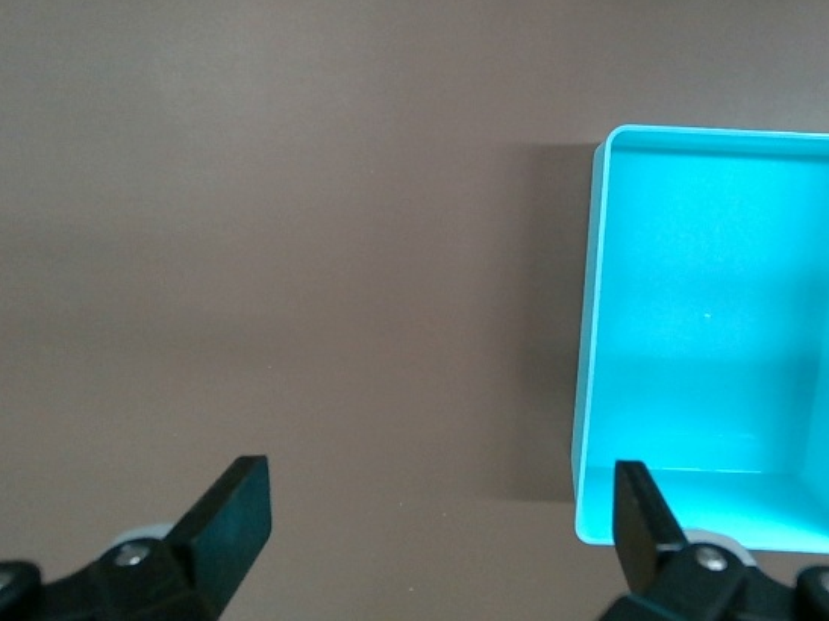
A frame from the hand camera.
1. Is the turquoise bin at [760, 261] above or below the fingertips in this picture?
above
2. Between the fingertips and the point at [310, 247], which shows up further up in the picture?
the point at [310, 247]
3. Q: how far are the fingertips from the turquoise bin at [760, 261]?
17.1 inches
